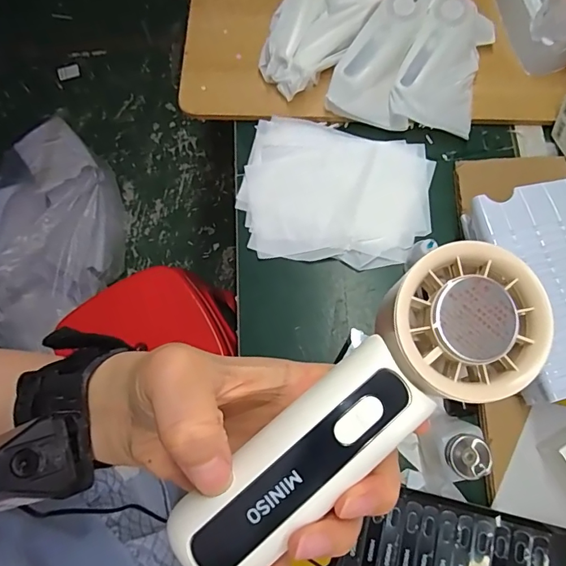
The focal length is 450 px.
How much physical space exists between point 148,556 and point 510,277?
0.402 m

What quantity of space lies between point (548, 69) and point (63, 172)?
3.876ft

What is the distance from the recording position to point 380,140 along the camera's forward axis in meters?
0.636

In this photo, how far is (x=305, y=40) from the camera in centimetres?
63.9

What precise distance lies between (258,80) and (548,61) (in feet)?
1.383

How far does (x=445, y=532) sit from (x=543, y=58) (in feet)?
2.113

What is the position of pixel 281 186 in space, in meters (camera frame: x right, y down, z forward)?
(0.000, -0.134, 0.640)

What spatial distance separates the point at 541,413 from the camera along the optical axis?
501 millimetres

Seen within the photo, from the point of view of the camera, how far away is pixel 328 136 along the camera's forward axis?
656 mm

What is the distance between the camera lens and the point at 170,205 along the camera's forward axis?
1.435 m

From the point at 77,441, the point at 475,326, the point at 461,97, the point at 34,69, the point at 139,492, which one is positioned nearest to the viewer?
the point at 475,326

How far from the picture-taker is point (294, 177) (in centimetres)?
64.2

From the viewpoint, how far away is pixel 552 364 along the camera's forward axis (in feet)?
1.430

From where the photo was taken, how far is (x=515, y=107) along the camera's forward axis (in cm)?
63.4

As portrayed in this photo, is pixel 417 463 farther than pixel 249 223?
No

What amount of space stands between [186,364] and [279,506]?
5.8 cm

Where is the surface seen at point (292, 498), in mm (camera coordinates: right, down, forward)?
(4, 74, 154)

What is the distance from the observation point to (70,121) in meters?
1.531

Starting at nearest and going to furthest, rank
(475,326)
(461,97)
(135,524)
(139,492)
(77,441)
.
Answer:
(475,326) → (77,441) → (135,524) → (139,492) → (461,97)

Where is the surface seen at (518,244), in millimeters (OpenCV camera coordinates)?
(263, -43, 482)

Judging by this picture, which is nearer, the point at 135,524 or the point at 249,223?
the point at 135,524

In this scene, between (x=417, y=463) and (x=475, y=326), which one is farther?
(x=417, y=463)

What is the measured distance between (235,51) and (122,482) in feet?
1.961
